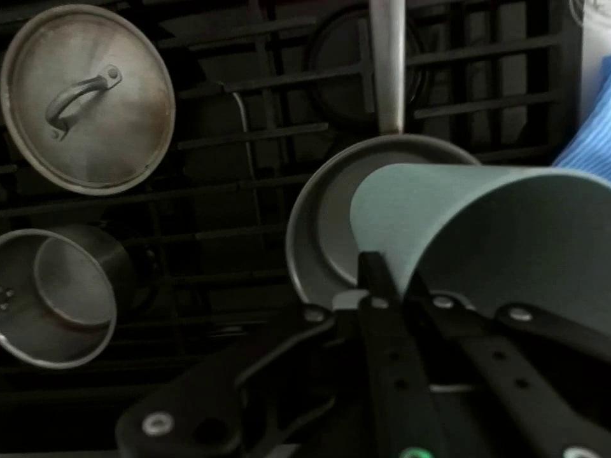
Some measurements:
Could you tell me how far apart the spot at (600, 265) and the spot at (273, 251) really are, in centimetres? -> 40.0 centimetres
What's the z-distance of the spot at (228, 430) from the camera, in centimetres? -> 8.5 centimetres
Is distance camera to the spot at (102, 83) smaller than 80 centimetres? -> yep
